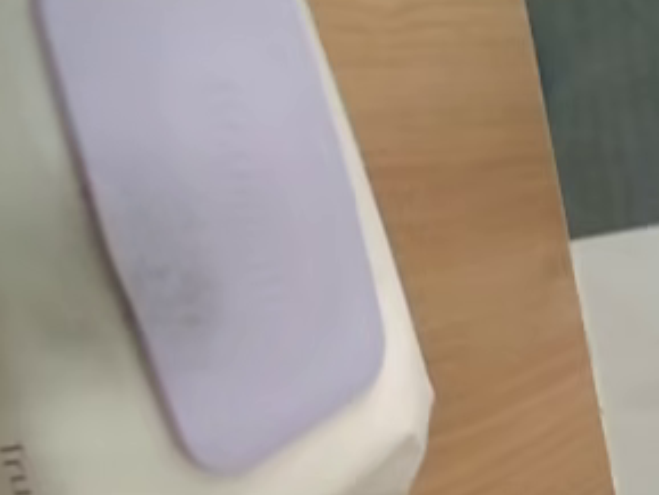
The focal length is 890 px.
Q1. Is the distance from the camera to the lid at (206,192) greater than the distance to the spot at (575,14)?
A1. No.

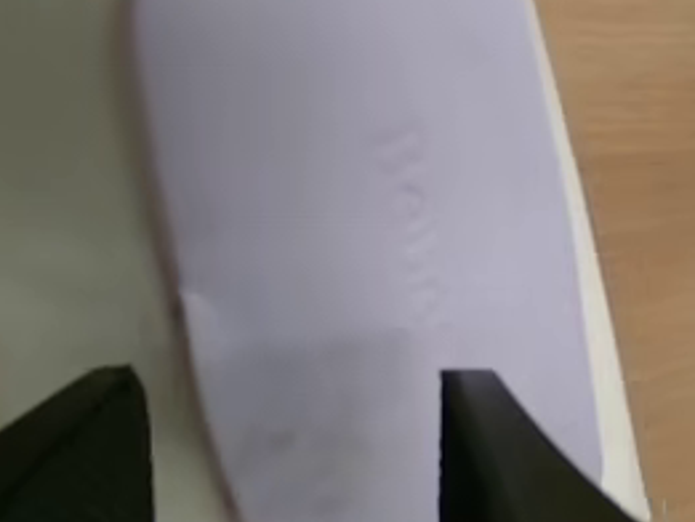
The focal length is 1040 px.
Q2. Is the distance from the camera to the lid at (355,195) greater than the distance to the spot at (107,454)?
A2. Yes.

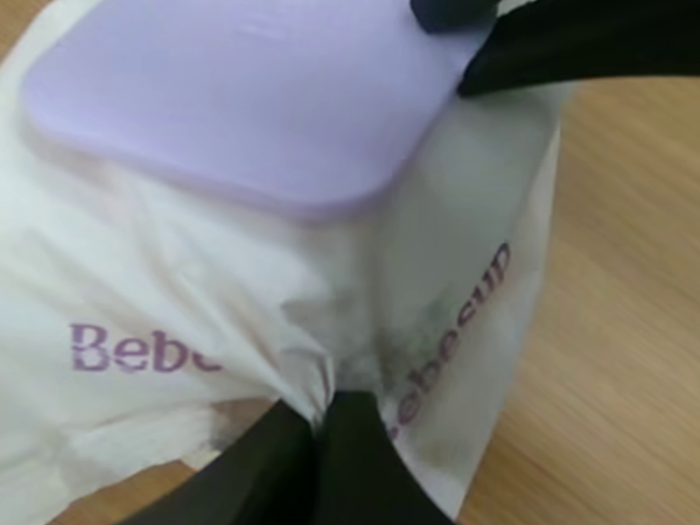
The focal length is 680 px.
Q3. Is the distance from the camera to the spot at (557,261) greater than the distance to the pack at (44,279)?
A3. Yes.

